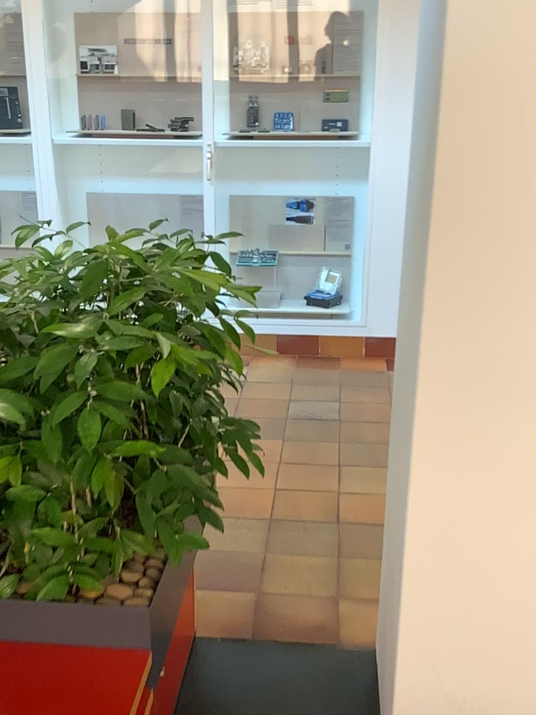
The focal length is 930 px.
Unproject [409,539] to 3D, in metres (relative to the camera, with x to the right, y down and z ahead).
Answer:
(0.28, 0.36, 1.80)

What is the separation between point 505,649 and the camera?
187 cm

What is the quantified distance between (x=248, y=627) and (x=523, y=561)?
1.11 m

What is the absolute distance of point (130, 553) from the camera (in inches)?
76.9

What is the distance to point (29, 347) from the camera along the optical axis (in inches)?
73.0

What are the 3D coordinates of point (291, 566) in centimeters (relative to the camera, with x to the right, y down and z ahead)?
(8, 68, 299)

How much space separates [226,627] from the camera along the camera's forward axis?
268 centimetres

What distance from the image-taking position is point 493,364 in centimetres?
170

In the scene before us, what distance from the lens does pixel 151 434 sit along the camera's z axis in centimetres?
219

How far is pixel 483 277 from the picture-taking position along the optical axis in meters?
1.65

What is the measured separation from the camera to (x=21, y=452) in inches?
70.8

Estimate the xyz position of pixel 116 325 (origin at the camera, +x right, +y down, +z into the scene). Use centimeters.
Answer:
(-29, -6, 180)

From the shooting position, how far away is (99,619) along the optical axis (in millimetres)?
1843

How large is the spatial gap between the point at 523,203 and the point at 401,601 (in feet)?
2.64

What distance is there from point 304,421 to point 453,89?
2750mm
